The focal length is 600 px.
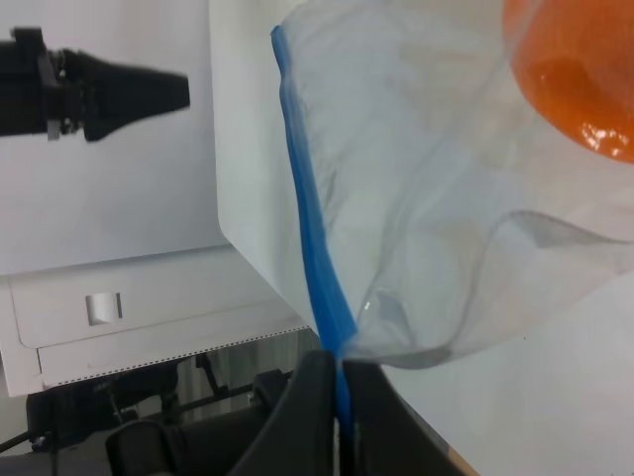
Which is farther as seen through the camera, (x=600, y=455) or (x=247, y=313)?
(x=247, y=313)

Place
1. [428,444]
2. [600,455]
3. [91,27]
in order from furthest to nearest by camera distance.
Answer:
[91,27] > [600,455] > [428,444]

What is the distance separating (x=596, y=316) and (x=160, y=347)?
1224 mm

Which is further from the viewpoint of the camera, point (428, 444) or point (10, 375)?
point (10, 375)

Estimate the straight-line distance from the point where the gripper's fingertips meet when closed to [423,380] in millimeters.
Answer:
315

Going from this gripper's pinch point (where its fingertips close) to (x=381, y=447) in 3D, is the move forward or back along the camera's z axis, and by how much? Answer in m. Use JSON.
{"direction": "back", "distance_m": 0.038}

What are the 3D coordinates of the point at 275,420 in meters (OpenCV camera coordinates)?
(-0.007, 0.027, 0.089)

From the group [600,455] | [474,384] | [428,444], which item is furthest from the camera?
[474,384]

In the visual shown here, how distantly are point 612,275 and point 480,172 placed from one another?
93 millimetres

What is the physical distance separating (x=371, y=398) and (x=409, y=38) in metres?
0.320

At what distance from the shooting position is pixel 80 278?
1232mm

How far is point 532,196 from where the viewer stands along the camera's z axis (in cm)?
29.8

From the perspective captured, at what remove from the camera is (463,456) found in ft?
1.278

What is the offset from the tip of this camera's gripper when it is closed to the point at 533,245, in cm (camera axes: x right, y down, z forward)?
(10.2, -2.6, 18.3)

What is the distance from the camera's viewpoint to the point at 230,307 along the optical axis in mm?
1394

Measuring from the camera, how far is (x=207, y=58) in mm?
815

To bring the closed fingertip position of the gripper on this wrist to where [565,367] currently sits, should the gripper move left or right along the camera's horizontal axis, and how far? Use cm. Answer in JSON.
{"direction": "right", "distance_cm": 11.6}

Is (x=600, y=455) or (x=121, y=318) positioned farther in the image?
(x=121, y=318)

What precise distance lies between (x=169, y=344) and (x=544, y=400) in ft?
3.855

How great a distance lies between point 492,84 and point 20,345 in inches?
47.29

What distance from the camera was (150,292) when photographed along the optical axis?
1.298m

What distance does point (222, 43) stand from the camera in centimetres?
74.3

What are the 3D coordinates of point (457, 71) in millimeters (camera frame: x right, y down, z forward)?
(75, -94, 342)

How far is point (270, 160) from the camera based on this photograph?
64.5 centimetres

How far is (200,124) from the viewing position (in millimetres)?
849

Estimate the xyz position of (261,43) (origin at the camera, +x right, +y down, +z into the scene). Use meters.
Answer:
(-0.065, -0.202, 0.625)

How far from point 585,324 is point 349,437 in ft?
0.727
